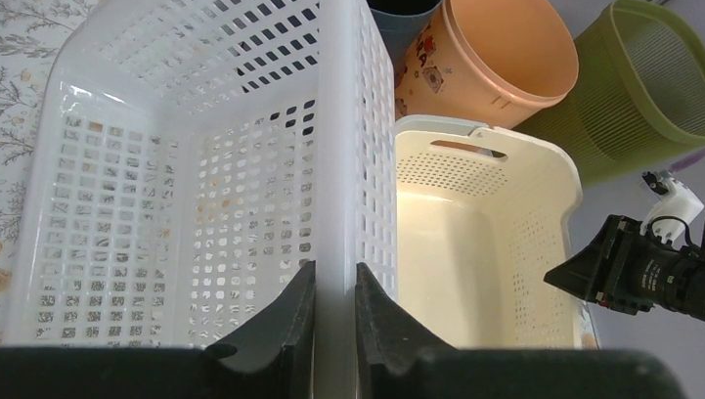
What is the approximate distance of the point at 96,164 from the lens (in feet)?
0.978

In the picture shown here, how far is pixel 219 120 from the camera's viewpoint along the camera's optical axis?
1.022 feet

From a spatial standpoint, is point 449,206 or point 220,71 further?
point 449,206

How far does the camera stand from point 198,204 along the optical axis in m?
0.313

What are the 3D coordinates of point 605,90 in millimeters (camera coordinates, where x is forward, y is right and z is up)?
(637, 377, 162)

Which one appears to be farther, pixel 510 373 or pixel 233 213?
pixel 233 213

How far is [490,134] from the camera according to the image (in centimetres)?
56.5

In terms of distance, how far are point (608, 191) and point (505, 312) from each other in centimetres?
42.0

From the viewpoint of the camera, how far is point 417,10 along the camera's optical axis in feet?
1.925

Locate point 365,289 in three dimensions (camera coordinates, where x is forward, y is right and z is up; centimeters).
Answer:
(11.3, 0.3, -2.5)

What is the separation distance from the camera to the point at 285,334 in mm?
82

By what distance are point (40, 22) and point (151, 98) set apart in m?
0.445

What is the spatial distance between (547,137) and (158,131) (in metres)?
0.653

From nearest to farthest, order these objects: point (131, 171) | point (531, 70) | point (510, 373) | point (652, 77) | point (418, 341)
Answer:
1. point (510, 373)
2. point (418, 341)
3. point (131, 171)
4. point (531, 70)
5. point (652, 77)

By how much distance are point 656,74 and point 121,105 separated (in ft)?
2.894

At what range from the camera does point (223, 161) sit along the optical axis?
31.1cm

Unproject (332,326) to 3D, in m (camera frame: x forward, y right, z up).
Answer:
(0.120, -0.006, -0.037)

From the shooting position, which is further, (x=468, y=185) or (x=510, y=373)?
(x=468, y=185)

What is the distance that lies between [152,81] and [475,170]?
48.6 cm

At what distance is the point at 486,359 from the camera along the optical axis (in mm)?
33

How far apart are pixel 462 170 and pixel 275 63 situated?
1.430ft

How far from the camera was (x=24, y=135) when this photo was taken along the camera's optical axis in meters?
0.525

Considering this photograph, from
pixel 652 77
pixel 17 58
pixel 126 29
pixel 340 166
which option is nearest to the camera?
pixel 340 166
